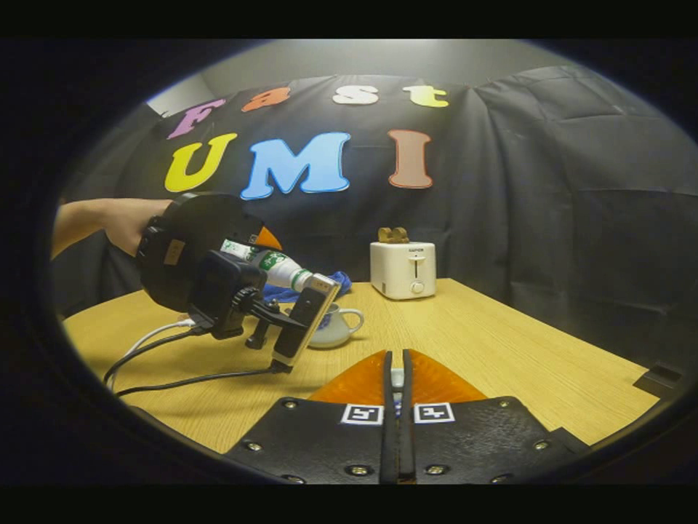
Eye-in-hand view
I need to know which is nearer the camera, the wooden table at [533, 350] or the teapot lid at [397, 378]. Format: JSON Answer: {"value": "teapot lid"}
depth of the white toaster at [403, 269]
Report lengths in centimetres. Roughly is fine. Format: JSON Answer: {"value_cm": 51}
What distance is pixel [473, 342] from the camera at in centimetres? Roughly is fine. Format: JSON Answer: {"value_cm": 28}
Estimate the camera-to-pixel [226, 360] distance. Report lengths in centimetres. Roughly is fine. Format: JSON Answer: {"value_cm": 26}
